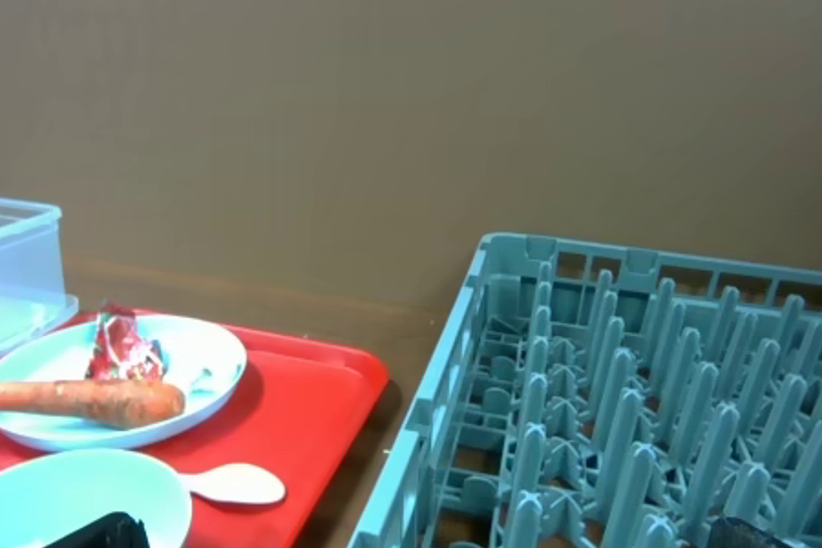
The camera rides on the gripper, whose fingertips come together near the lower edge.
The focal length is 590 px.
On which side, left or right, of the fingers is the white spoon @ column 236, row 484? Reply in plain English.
Easy: left.
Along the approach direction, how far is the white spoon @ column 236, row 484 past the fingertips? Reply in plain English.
Roughly 21.8 centimeters ahead of the tips.
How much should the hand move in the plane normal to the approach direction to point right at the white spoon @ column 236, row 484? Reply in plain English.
Shift 11.6 centimeters left and 16.8 centimeters down.
